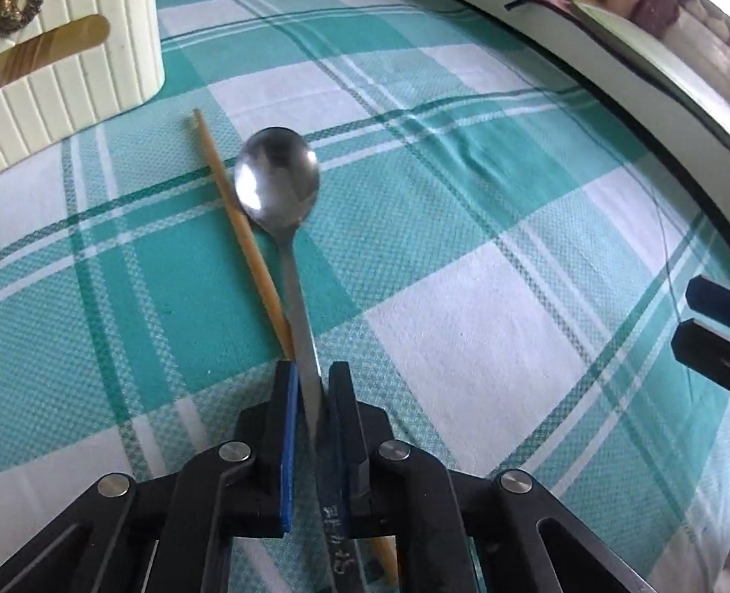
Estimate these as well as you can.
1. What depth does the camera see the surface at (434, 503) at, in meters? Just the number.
0.068
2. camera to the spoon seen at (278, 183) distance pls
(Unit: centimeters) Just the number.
15.3
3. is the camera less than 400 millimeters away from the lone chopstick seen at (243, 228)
yes
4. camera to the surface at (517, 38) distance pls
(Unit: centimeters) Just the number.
35.5
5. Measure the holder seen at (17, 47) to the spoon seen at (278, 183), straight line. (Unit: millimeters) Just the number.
151
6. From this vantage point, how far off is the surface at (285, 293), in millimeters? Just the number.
141
